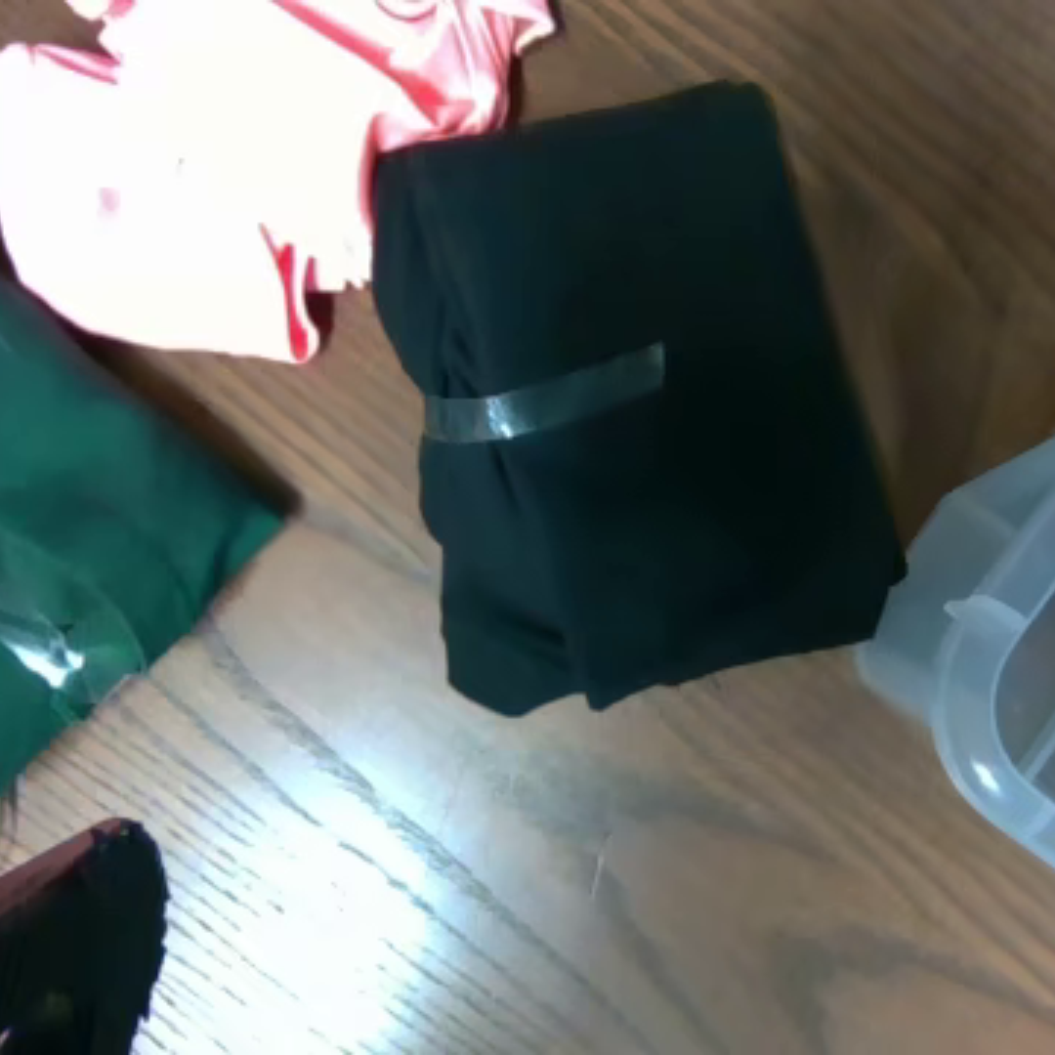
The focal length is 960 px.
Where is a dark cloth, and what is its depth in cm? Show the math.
Location: (663, 531)
Opposite edges: (571, 117), (687, 677)
Apparent size = √((687 - 571)² + (677 - 117)²) = 572 px
Physical size ≈ 16.5 cm
Distance from the camera = focal length × physical size / apparent size = 960 × 16.5 / 572 = 27.7 cm
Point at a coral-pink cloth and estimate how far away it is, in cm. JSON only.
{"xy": [183, 147], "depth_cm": 28.6}
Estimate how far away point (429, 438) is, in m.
0.28
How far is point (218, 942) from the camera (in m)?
0.30
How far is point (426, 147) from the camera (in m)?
0.27
